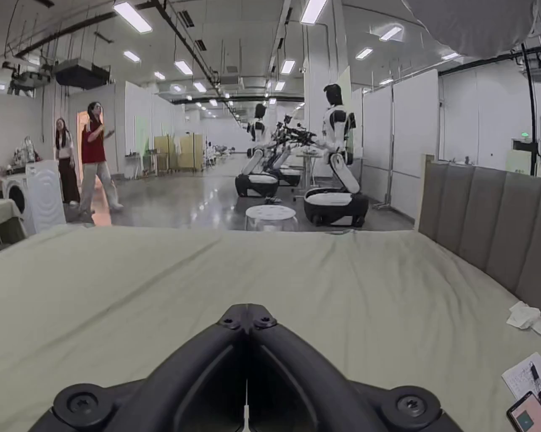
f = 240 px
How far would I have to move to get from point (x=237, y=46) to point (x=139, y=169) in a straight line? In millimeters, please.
5595
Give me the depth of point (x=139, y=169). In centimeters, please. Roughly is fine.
664
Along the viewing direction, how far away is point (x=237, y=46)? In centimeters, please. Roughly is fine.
712
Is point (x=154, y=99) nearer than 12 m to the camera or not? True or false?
true
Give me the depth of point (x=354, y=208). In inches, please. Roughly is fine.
96
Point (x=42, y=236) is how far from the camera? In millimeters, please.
835
